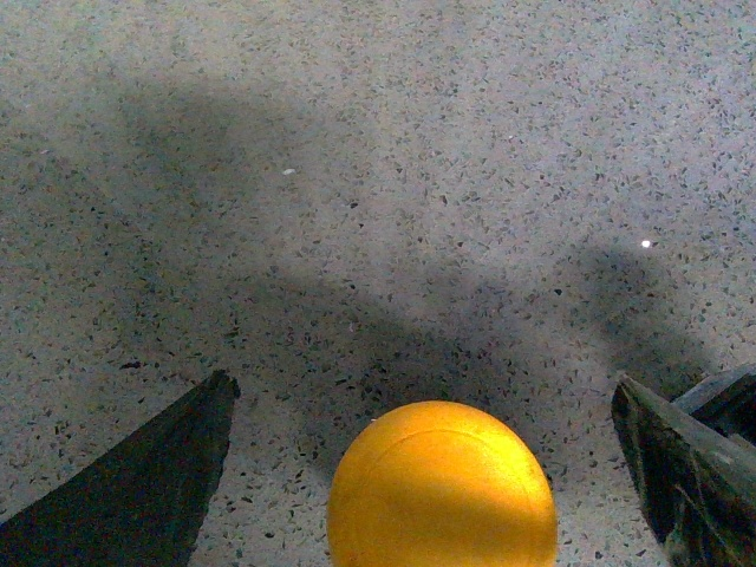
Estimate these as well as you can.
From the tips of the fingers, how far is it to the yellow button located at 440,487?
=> about 1.0 inches
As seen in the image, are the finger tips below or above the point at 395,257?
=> below
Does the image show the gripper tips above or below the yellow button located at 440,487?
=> above
